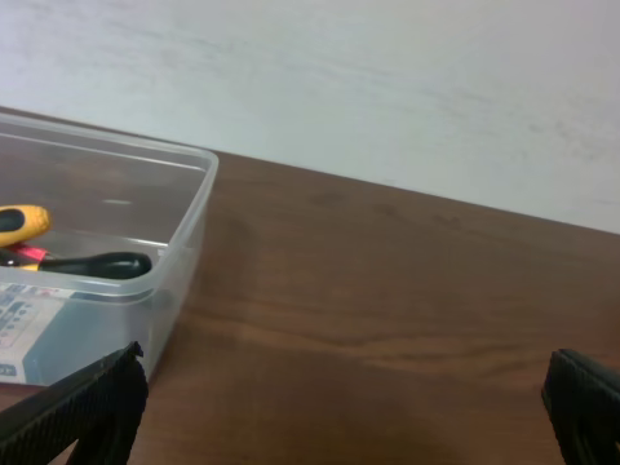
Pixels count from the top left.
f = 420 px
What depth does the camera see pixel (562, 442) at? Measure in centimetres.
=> 8
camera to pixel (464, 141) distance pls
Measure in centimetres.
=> 58
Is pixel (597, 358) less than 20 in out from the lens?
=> yes
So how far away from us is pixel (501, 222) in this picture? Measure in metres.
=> 0.59
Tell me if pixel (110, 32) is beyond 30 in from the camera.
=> no
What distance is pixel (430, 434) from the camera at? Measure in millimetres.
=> 280
